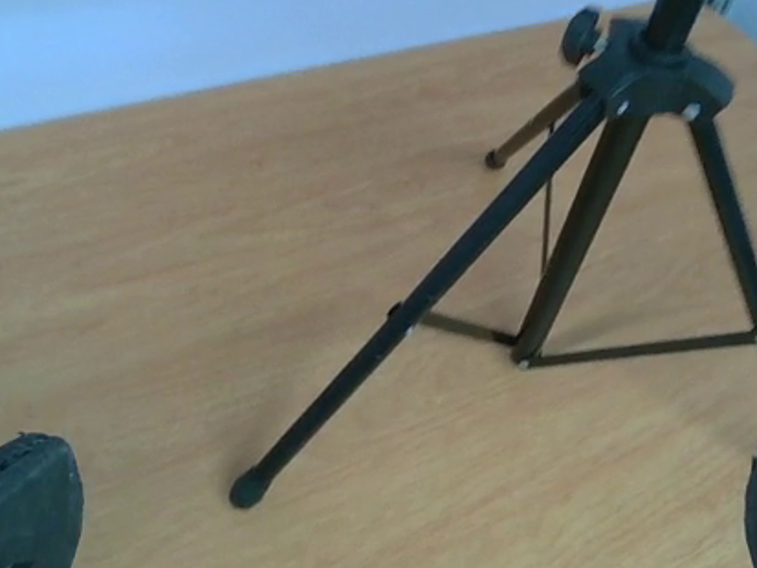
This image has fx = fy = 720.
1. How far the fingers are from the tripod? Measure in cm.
25 cm
